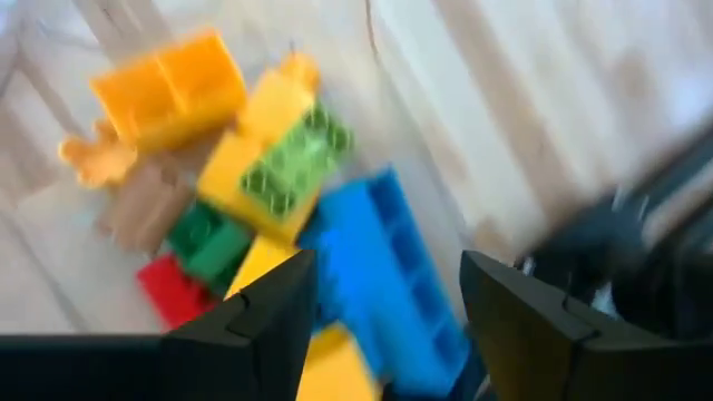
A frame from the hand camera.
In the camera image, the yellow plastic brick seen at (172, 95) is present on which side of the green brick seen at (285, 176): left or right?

Left

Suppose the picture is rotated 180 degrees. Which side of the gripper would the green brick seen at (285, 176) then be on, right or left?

Right

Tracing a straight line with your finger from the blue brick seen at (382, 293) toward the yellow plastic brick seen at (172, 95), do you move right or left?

Left

